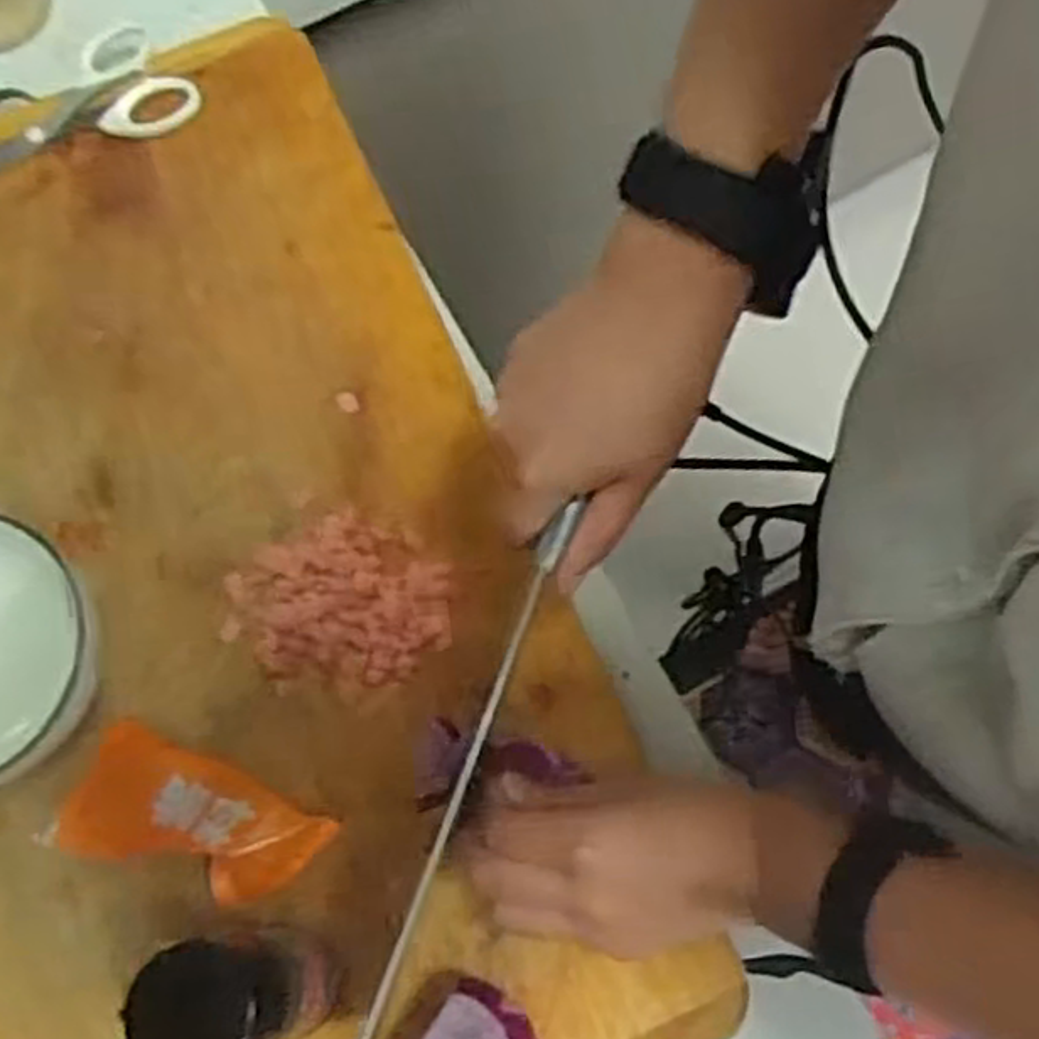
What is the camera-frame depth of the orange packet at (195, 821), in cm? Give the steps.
Edges: (80, 775), (304, 872)
Physical size parallel to the image plane ≈ 10.2 cm
Apparent size = √((304 - 80)² + (872 - 775)²) = 244 px
Focal length ≈ 1190 px
Depth = focal length · physical size / apparent size = 1190 · 10.2 / 244 = 49.7 cm
